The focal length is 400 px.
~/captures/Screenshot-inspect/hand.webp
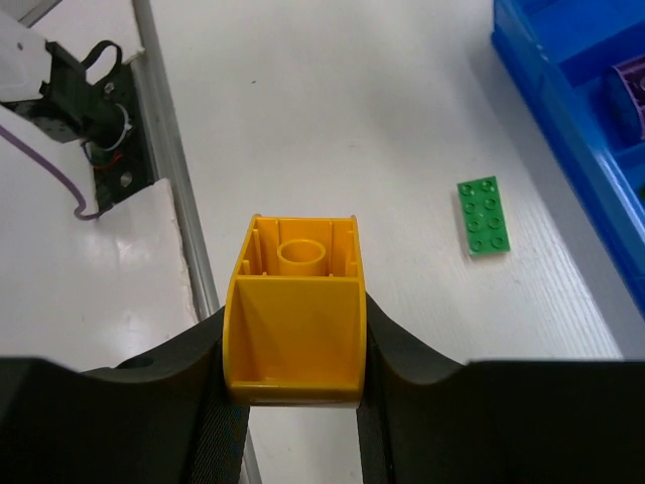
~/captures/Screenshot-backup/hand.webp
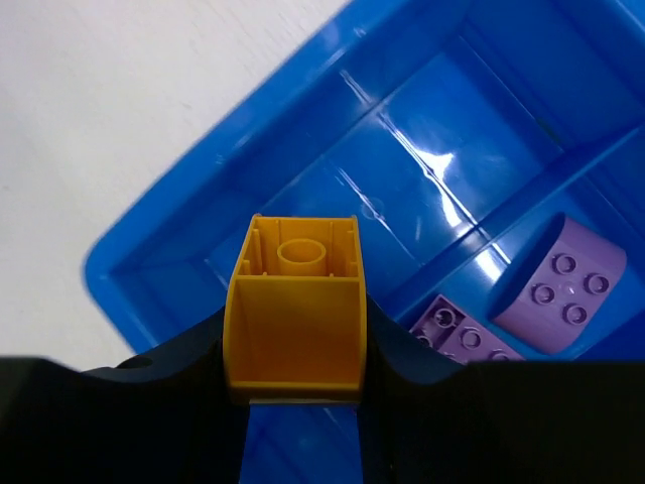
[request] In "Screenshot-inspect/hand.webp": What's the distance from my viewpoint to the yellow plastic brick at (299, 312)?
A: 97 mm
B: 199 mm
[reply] A: 97 mm
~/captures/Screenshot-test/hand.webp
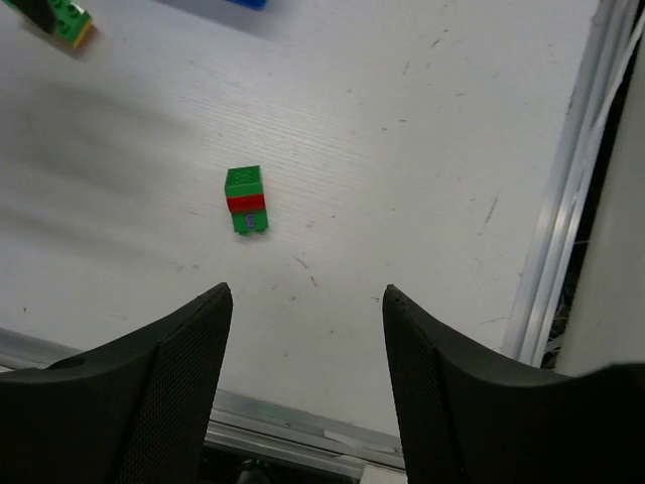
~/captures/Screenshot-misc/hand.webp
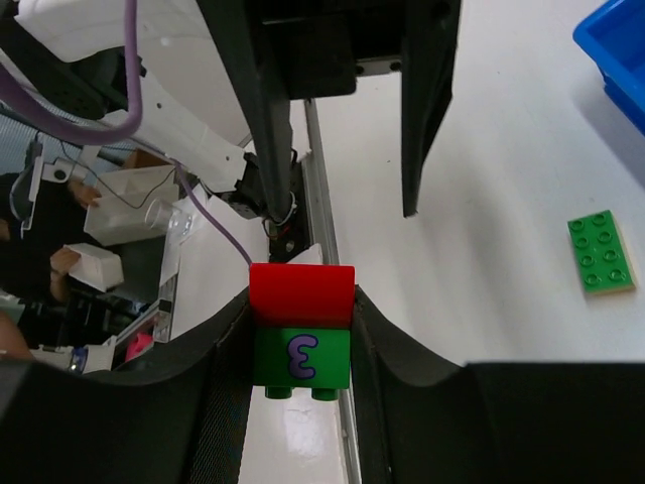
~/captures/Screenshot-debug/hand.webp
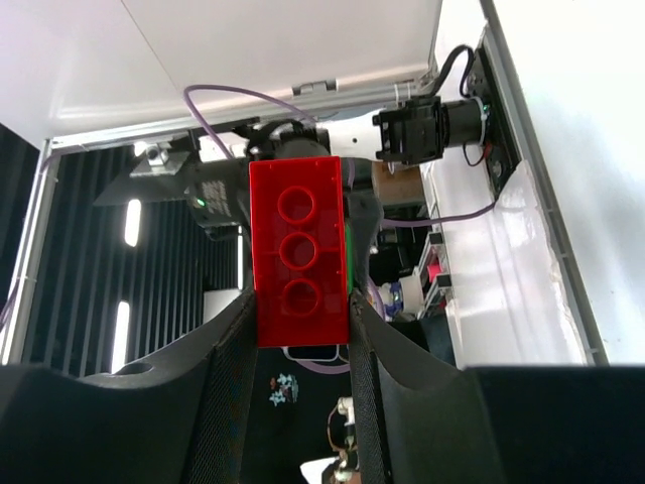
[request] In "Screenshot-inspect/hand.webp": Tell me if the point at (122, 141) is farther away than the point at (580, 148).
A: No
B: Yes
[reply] B: Yes
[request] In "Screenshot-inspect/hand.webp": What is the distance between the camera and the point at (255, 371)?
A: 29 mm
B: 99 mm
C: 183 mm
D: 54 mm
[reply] B: 99 mm
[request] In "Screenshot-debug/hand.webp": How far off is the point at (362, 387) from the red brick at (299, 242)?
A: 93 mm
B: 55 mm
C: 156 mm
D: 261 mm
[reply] B: 55 mm
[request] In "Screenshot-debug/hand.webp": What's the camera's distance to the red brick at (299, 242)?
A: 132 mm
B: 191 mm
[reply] A: 132 mm
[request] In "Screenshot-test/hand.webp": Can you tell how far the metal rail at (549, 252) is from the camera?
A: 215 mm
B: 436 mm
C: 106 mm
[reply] B: 436 mm
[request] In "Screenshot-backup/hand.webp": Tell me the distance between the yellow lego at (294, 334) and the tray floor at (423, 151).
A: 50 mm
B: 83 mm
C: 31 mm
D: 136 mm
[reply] D: 136 mm
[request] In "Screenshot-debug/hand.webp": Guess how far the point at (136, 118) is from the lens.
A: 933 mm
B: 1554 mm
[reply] A: 933 mm
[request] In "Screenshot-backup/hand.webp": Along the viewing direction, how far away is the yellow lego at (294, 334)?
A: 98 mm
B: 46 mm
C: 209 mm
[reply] A: 98 mm
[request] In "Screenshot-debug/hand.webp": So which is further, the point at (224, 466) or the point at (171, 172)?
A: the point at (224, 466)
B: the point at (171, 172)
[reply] B: the point at (171, 172)
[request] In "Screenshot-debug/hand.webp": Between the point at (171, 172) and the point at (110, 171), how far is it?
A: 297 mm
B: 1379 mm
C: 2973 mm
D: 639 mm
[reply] C: 2973 mm
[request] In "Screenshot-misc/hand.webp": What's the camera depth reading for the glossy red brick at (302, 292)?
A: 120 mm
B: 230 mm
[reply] A: 120 mm
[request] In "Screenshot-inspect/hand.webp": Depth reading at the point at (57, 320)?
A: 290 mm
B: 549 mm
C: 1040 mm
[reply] B: 549 mm
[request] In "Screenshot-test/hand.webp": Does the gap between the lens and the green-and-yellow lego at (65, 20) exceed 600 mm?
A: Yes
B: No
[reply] B: No
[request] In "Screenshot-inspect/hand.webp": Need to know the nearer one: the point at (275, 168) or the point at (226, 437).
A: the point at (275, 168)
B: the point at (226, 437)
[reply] B: the point at (226, 437)
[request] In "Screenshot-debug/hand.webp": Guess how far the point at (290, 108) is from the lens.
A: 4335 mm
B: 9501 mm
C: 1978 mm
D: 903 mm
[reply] D: 903 mm
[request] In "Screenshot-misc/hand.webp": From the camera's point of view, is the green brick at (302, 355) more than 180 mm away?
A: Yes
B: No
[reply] B: No
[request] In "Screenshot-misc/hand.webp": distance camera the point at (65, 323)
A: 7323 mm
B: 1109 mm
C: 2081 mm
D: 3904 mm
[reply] C: 2081 mm
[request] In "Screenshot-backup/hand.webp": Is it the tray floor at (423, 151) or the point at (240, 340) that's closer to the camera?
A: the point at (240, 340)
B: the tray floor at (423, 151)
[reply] A: the point at (240, 340)
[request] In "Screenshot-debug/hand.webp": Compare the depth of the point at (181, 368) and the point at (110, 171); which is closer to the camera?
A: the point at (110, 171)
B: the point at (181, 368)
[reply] B: the point at (181, 368)
